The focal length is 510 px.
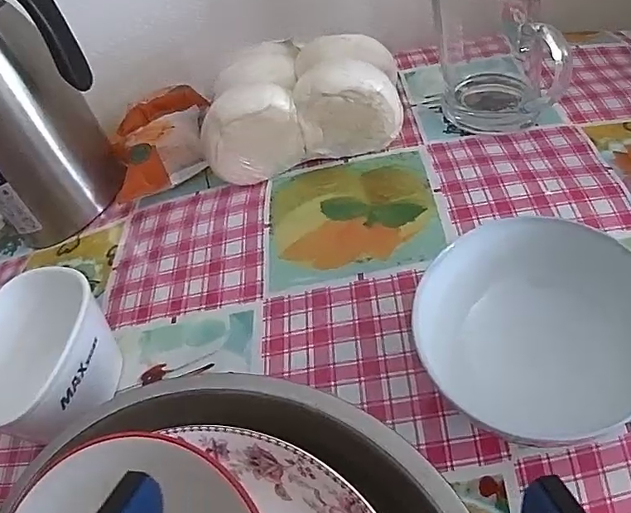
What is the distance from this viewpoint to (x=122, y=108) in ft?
1.837

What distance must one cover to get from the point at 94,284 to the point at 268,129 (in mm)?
176

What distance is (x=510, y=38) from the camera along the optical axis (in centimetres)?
31.1

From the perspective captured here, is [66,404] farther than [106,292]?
No

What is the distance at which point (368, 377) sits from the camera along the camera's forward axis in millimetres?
255

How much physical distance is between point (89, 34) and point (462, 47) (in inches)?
15.62

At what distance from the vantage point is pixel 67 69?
13.12 inches

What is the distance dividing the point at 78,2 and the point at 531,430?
56.6cm

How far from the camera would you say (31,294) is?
0.302 metres

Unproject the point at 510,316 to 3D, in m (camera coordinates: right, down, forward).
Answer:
(0.091, 0.027, 0.225)

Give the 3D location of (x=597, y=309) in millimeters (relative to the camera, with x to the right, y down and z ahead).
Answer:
(130, 21, 209)

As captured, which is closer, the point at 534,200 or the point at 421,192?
the point at 534,200

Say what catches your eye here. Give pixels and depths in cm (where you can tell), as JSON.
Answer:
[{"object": "glass mug", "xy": [494, 50]}, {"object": "round pale blue bowl", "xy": [544, 332], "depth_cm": 21.5}, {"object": "tablecloth", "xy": [345, 332], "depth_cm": 27.8}]

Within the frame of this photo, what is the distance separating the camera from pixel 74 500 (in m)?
0.154

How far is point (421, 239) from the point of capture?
309 mm

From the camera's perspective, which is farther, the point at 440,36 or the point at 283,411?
the point at 440,36

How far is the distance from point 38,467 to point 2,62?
0.313 meters

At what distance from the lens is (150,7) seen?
481 millimetres
